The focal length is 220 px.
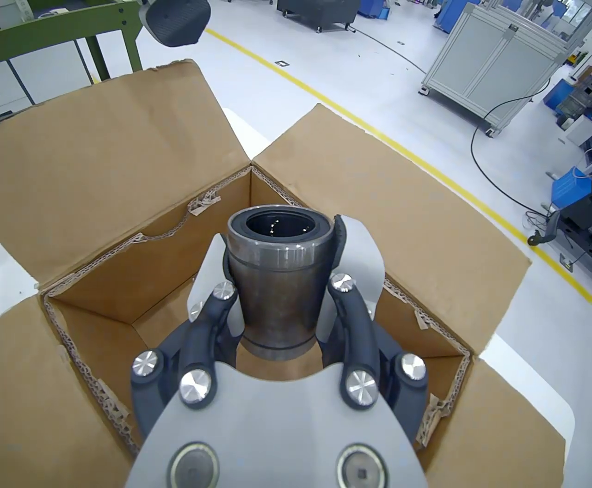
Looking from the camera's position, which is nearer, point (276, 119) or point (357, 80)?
point (276, 119)

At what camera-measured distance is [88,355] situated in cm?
16.1

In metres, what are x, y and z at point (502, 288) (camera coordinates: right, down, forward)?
(0.213, 0.052, 0.200)

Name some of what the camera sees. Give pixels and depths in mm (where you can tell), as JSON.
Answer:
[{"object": "black cable", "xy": [471, 144]}, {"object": "dark metal cylinder", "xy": [278, 296], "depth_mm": 93}, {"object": "metal-framed cabinet", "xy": [489, 60], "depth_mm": 1778}]

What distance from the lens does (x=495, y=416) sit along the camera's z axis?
0.530ft

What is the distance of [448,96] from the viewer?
2205 mm

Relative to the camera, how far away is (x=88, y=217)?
0.585ft

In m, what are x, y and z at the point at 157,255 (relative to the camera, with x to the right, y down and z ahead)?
(-0.140, 0.023, 0.236)

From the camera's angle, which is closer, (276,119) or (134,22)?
(134,22)

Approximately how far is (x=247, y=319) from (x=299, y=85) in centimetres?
239.8

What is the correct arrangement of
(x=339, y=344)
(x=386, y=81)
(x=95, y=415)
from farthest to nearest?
1. (x=386, y=81)
2. (x=95, y=415)
3. (x=339, y=344)

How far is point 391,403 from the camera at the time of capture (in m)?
0.061

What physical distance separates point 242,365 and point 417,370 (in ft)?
0.908

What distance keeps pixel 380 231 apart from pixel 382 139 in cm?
189.0

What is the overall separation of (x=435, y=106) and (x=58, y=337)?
10.150ft

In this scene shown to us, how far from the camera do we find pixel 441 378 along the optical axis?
19.2 cm

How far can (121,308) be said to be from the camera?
0.248m

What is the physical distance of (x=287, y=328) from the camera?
0.331 feet
